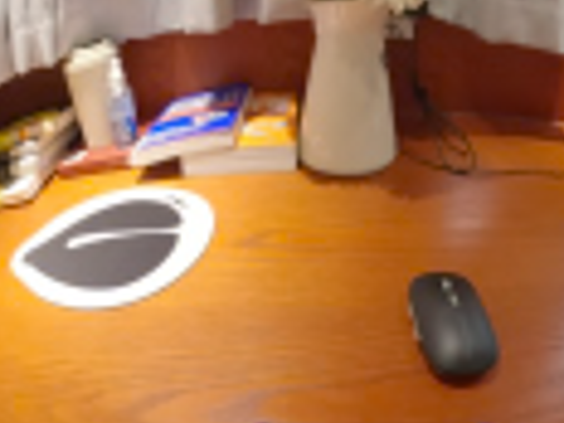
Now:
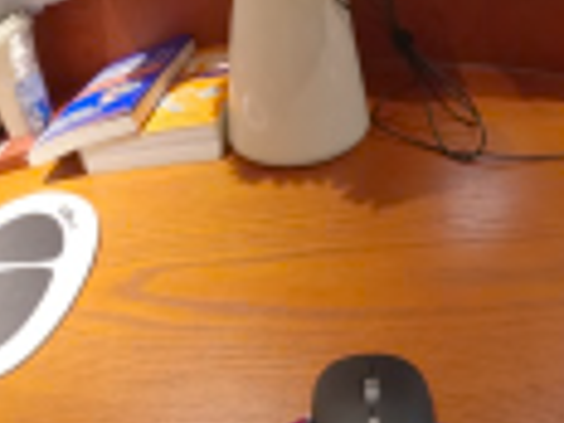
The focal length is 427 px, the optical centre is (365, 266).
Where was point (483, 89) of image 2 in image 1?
[469, 129]
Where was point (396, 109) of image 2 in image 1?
[410, 144]
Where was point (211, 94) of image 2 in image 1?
[283, 125]
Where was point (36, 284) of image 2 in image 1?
[162, 243]
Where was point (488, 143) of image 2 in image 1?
[478, 163]
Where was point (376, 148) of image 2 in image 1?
[402, 167]
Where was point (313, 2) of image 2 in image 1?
[369, 66]
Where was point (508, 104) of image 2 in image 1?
[487, 140]
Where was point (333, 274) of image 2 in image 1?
[391, 233]
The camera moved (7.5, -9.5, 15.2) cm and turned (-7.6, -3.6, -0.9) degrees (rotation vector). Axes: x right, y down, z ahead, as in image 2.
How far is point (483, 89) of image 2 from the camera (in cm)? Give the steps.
Match in image 1: (469, 129)
Lens distortion: too large to triangulate
Depth by eye ≈ 46.1 cm
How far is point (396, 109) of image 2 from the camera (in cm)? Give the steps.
Match in image 1: (410, 144)
Lens distortion: too large to triangulate
Depth by eye ≈ 41.6 cm
